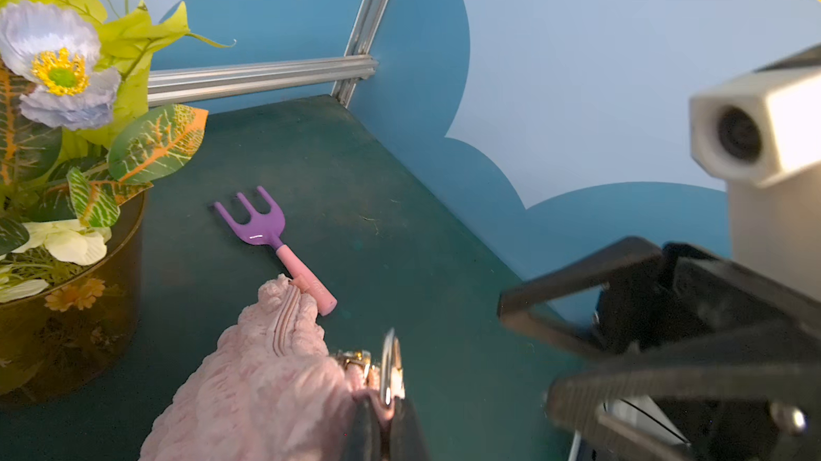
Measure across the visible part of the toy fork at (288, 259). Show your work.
True size ≈ 19.6 cm
Opposite edges: (236, 194), (330, 311)
Size in the image = √((330 - 236)² + (311 - 194)²) = 150 px
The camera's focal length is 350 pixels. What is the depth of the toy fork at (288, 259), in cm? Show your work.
Distance from the camera = focal length · true size / size in the image = 350 · 19.6 / 150 = 45.7 cm
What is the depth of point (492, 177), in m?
0.684
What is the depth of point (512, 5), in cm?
56.5
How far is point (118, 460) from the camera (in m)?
0.286
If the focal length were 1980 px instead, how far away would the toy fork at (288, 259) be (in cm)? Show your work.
Distance from the camera = focal length · true size / size in the image = 1980 · 19.6 / 150 = 258.7 cm
